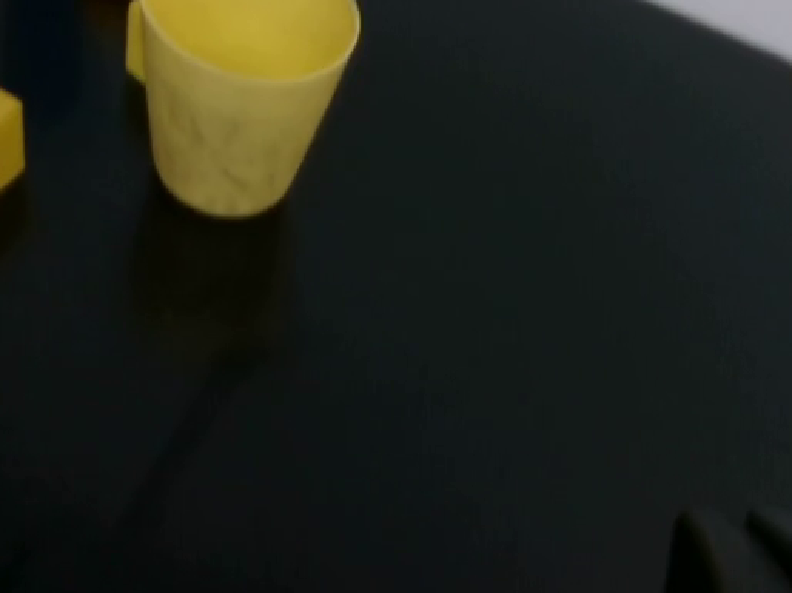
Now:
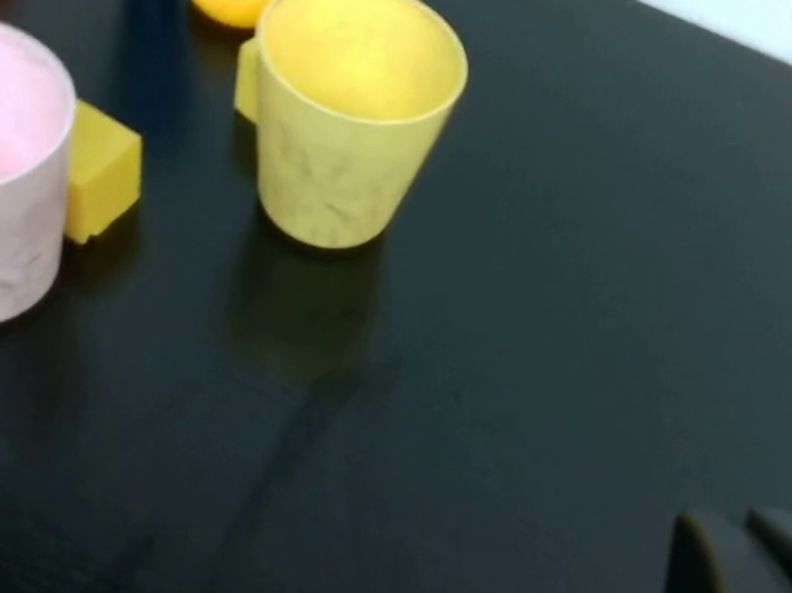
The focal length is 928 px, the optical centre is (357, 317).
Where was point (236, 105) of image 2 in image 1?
[127, 68]
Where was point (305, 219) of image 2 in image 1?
[201, 187]
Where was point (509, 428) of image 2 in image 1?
[420, 392]
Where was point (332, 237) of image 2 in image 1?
[230, 206]
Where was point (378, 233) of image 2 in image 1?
[278, 200]
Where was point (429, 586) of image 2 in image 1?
[340, 556]
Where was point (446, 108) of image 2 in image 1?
[341, 64]
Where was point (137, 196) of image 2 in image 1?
[22, 166]
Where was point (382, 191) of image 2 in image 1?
[281, 154]
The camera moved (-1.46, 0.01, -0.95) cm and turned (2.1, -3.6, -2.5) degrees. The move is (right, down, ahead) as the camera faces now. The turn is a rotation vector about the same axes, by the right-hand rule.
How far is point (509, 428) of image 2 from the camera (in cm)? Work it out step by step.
Match in image 1: (420, 392)
Lens distortion: small
Without the rotation = (420, 392) rotated by (-2.1, 3.6, 2.5) degrees = (475, 431)
Disparity in x = 475 − 509 = -34 px
Pixels from centre = 475 − 357 = 118 px
Depth = (focal length × move right − pixels from centre × move ahead) / disparity = (928 × (-1.46) − 118 × (-0.95)) / (-34) = (-1354.88 − (-112.1)) / (-34) = -1242.78 / (-34) = 36.6 cm
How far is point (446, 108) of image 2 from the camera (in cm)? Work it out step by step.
Match in image 1: (341, 64)
Lens distortion: small
Without the rotation = (341, 64) rotated by (-2.1, 3.6, 2.5) degrees = (409, 101)
Disparity in x = 409 − 446 = -37 px
Pixels from centre = 409 − 357 = 52 px
Depth = (focal length × move right − pixels from centre × move ahead) / disparity = (928 × (-1.46) − 52 × (-0.95)) / (-37) = (-1354.88 − (-49.4)) / (-37) = -1305.48 / (-37) = 35.3 cm
